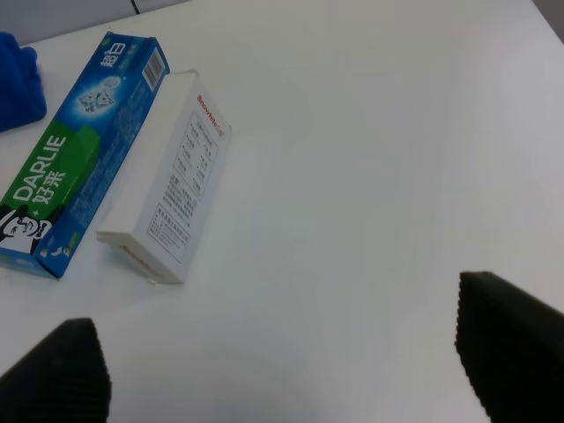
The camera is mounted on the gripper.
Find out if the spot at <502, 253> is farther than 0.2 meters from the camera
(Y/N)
Y
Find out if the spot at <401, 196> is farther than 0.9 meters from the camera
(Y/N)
N
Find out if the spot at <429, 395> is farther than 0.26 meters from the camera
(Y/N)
Y
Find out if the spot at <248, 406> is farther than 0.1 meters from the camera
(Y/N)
Y
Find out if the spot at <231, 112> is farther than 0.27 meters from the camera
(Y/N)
Y
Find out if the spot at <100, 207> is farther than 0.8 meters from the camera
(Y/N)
N
